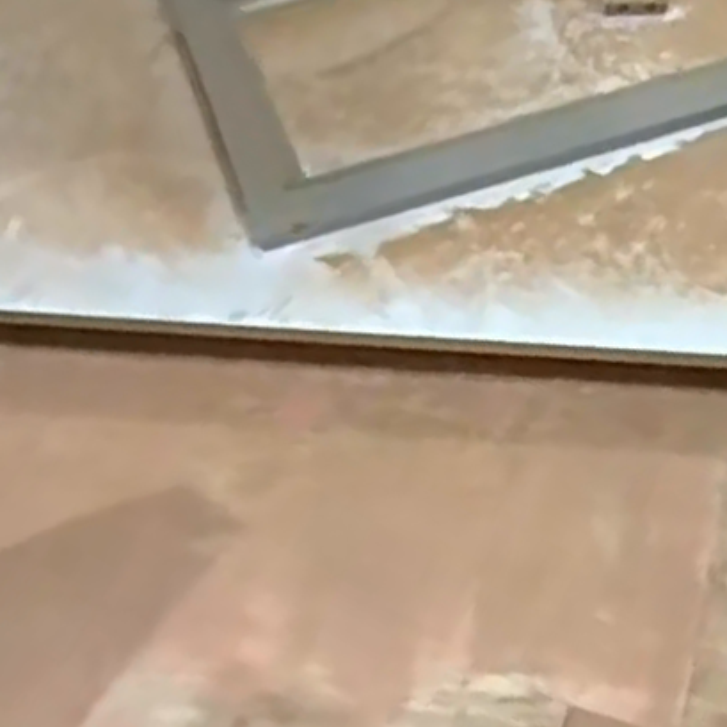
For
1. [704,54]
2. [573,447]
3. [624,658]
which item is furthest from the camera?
[704,54]

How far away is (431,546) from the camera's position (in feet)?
2.236

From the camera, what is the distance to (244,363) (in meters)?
0.759

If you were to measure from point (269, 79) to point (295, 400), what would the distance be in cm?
21.9

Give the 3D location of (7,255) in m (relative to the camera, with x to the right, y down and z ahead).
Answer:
(-0.211, -0.064, 0.739)

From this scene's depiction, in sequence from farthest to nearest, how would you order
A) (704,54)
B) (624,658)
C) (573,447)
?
(704,54) > (573,447) > (624,658)

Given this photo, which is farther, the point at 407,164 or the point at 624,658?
the point at 407,164

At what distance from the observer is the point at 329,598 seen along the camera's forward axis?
0.670 meters

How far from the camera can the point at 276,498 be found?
71.1 cm

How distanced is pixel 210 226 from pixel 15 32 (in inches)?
9.13

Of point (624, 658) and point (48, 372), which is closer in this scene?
point (624, 658)

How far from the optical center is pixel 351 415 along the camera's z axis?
0.733 metres

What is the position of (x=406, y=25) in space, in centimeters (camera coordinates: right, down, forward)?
(2.8, -22.5, 82.1)

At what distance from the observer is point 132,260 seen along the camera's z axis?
0.727m

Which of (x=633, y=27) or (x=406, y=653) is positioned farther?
(x=633, y=27)

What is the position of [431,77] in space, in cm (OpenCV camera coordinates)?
(4.4, -18.5, 79.8)

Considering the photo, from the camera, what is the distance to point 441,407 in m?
0.731

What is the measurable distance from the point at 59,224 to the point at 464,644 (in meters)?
0.343

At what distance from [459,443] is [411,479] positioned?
0.119 feet

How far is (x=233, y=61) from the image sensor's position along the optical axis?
2.678 feet

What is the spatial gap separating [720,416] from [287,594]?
267 mm

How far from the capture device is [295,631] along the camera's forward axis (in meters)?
0.660

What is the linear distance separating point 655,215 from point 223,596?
1.071 ft
